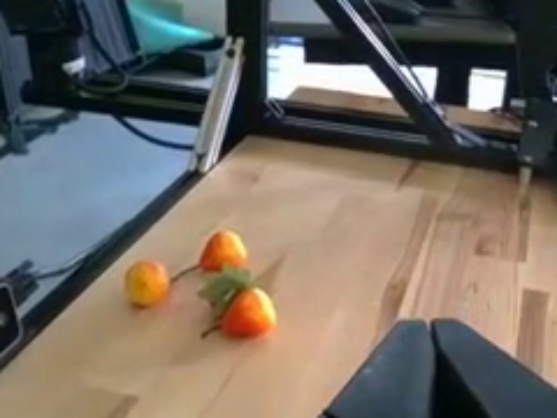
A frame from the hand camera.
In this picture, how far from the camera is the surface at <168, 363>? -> 0.495 metres.
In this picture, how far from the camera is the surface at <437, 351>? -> 0.090 metres.
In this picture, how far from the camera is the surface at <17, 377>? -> 0.482 metres.
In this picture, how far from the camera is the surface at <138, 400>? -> 0.464 metres.
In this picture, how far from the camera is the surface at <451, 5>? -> 1.118 metres.
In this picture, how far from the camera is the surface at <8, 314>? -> 0.492 metres.
